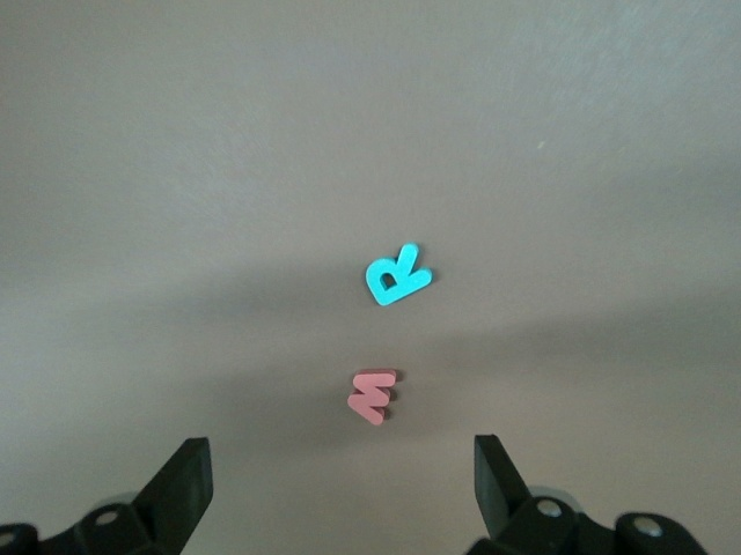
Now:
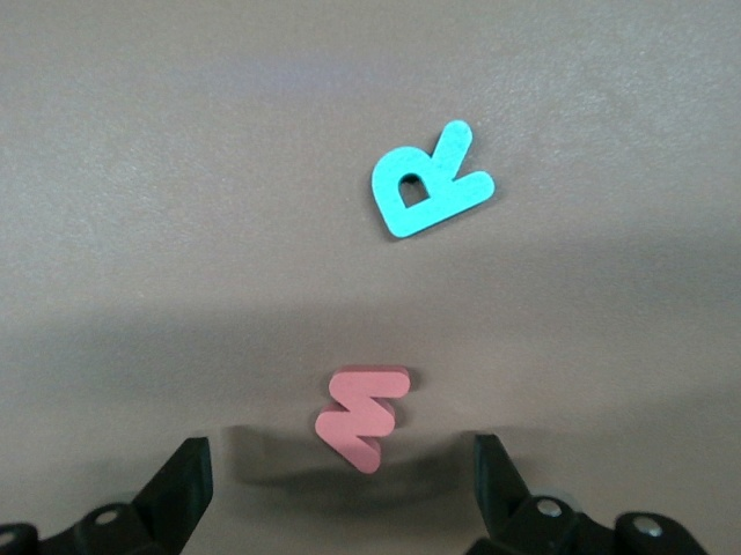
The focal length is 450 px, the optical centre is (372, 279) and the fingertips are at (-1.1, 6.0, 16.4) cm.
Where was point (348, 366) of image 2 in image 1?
[362, 369]
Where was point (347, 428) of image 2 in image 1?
[364, 402]
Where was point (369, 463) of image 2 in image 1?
[377, 420]
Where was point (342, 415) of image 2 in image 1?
[361, 396]
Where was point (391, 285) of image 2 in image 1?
[382, 327]
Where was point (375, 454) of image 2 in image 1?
[380, 416]
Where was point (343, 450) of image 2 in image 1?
[362, 413]
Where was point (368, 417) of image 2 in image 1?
[375, 397]
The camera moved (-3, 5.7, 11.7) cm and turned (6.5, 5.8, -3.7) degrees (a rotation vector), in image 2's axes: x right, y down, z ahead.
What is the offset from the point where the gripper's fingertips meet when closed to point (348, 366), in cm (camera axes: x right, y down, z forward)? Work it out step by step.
In image 1: (362, 369)
Lens distortion: small
Without the rotation = (362, 369) rotated by (-6.5, -5.8, 3.7) degrees = (307, 422)
Disparity in y = 422 − 366 = 56 px
Pixels from centre = 422 − 279 = 143 px
Depth = (focal length × move down − pixels from centre × move ahead) / disparity = (450 × 5.7 − 143 × 11.7) / 56 = (2565 − 1673.1) / 56 = 891.9 / 56 = 15.9 cm
Right of the camera = (x − centre x) × depth / focal length = (348 − 372) × 15.9 / 450 = -0.8 cm
Down from the camera = (y − centre y) × depth / focal length = (366 − 279) × 15.9 / 450 = 3.1 cm
Offset = (right, down, depth) − fingertips = (-0.8, 3.1, 15.9) − (-1.1, 6.0, 16.4) = (0.3, -2.9, -0.5) cm
Is that point where the fingertips would close? no
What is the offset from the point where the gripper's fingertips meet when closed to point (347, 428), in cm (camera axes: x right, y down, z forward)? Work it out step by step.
In image 1: (364, 402)
Lens distortion: small
Without the rotation = (364, 402) rotated by (-6.5, -5.8, 3.7) degrees = (307, 458)
Disparity in x = 307 − 347 = -40 px
Pixels from centre = 307 − 372 = -65 px
Depth = (focal length × move right − pixels from centre × move ahead) / disparity = (450 × (-3) − (-65) × 11.7) / (-40) = (-1350 − (-760.5)) / (-40) = -589.5 / (-40) = 14.7 cm
Right of the camera = (x − centre x) × depth / focal length = (347 − 372) × 14.7 / 450 = -0.8 cm
Down from the camera = (y − centre y) × depth / focal length = (428 − 279) × 14.7 / 450 = 4.9 cm
Offset = (right, down, depth) − fingertips = (-0.8, 4.9, 14.7) − (-1.1, 6.0, 16.4) = (0.3, -1.1, -1.7) cm
Is that point where the fingertips would close? maybe
